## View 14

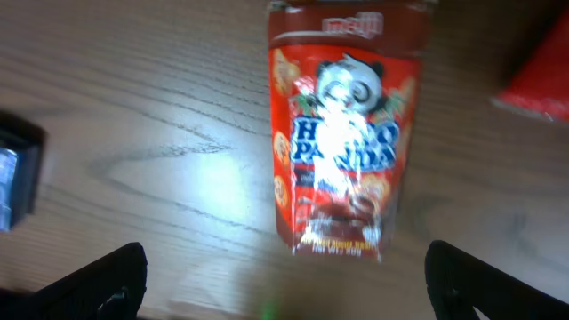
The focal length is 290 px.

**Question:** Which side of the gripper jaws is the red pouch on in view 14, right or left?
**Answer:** Right.

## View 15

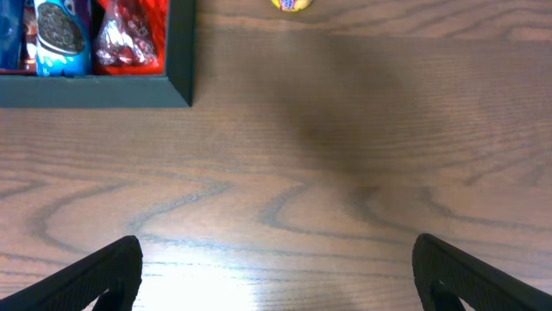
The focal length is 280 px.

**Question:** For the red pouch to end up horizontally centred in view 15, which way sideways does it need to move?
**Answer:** Right.

